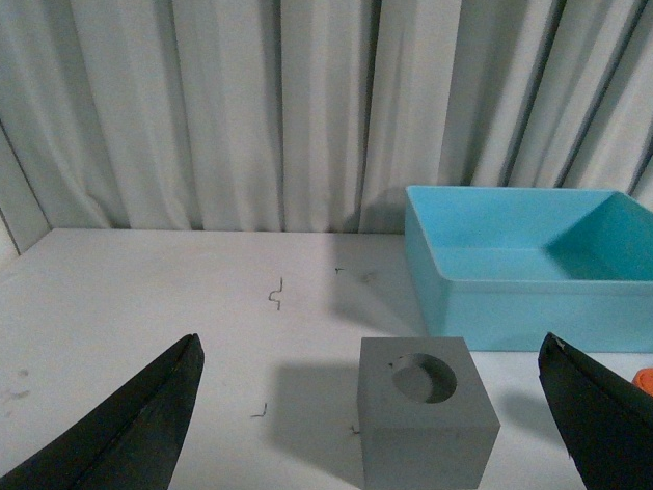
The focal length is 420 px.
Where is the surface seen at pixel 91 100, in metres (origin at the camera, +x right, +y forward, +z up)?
(-0.319, 0.561, 0.197)

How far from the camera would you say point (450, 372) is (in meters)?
0.324

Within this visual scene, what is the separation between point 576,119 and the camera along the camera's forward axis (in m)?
0.576

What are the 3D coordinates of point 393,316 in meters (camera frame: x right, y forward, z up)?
(0.082, 0.503, -0.087)

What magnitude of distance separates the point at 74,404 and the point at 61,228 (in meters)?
0.393

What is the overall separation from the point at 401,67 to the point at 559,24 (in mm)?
206

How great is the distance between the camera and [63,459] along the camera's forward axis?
6.2 cm

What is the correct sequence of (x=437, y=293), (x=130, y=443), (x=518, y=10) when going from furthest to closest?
(x=518, y=10), (x=437, y=293), (x=130, y=443)

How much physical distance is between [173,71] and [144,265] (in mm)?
268

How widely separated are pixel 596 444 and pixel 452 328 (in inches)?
14.16

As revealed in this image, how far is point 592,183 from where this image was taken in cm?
62.7

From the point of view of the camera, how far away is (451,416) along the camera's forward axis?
0.939ft

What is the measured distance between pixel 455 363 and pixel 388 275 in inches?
9.96

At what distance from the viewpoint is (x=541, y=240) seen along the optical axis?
0.633 meters

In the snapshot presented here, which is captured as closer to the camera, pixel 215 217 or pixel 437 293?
pixel 437 293

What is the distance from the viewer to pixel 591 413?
8.2 cm

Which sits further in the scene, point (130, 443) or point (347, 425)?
point (347, 425)

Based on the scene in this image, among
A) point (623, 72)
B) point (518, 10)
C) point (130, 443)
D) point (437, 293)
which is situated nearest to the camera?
point (130, 443)

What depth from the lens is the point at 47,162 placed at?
1.955 feet

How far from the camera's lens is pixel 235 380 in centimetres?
41.5

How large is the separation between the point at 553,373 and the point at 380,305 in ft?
1.409

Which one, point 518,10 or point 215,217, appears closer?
point 518,10

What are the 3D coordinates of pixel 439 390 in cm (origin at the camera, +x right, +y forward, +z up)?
(8.8, 32.1, -11.4)
